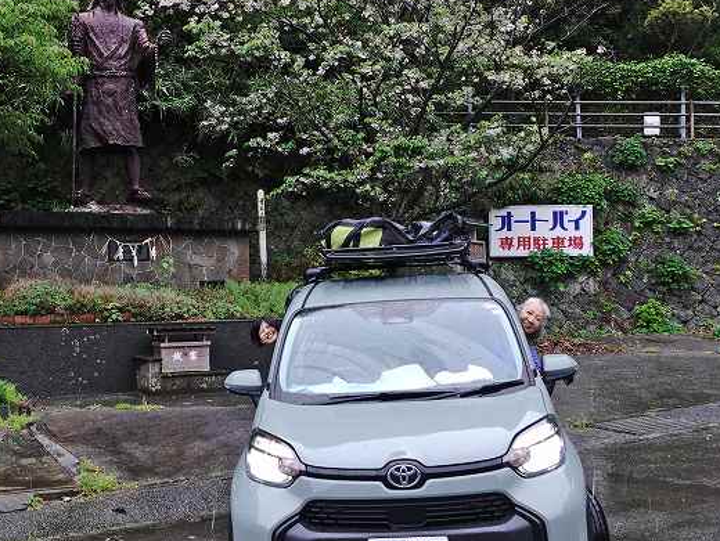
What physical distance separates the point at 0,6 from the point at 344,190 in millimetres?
8767

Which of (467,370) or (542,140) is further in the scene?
(542,140)

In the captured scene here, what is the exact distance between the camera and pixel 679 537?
17.3ft

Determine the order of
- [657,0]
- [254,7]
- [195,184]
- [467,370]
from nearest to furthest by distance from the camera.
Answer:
[467,370]
[254,7]
[195,184]
[657,0]

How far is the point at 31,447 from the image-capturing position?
7.80m

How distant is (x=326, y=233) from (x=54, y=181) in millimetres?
14363

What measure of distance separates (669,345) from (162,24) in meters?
11.9

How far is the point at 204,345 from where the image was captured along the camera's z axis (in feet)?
36.2

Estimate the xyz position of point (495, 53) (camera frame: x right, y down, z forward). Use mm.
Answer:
(2624, -4230, 17267)

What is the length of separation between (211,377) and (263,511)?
24.9 feet

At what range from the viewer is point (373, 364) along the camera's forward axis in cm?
450

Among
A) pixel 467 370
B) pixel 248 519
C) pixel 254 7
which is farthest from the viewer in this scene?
pixel 254 7

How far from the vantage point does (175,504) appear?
6.26 metres

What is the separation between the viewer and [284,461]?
375 centimetres

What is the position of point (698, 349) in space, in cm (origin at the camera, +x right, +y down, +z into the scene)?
(579, 135, 1534)

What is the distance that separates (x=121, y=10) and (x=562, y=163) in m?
10.6

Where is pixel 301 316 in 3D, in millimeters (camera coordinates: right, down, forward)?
(-322, 249, 4828)

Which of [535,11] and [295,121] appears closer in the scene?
[295,121]

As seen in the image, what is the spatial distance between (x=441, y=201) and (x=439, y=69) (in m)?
2.60

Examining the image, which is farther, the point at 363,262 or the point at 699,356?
the point at 699,356

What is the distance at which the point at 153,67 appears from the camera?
1334cm

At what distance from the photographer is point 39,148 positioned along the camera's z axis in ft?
61.3

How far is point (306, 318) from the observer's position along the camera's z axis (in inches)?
189
